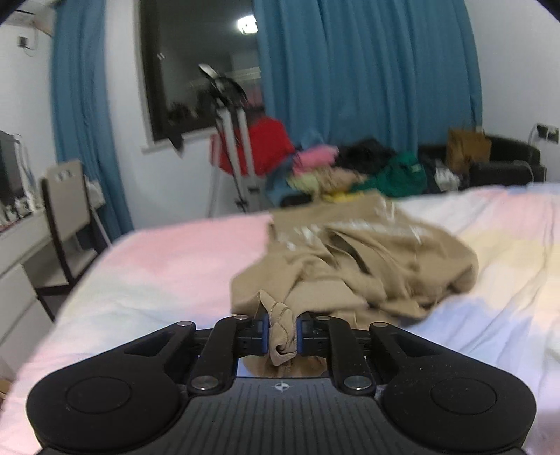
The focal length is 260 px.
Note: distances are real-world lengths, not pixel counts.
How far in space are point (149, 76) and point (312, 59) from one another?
1.068 metres

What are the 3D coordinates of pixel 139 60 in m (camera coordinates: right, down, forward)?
(-0.925, -1.197, 1.210)

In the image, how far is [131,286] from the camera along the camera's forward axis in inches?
14.09

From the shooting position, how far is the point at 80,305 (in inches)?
12.40

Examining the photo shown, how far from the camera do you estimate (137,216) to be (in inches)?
63.48

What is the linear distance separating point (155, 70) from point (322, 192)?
1.396 meters

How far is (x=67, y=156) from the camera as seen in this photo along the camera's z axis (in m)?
1.270

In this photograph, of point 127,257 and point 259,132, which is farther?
point 259,132

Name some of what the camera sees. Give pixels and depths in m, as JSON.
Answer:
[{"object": "crumpled tan cotton sweatshirt", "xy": [364, 266], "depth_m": 0.222}]

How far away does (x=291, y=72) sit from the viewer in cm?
123.3

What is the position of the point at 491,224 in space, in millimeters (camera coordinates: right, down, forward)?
(416, -36, 388)

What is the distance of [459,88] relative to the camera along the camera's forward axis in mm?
1285

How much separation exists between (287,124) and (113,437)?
4.983 ft

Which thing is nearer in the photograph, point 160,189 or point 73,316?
point 73,316

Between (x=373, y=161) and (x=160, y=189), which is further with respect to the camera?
(x=160, y=189)

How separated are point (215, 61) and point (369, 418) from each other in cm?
185.5

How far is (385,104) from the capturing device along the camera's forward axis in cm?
137.4

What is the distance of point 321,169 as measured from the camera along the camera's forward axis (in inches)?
49.59
